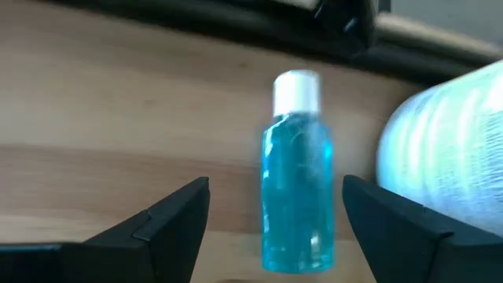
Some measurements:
Please report the offset of the blue bottle from the fingertips as a signed x, y, z triple in millimetres along the camera axes x right, y down, z forward.

(6, 5, -3)

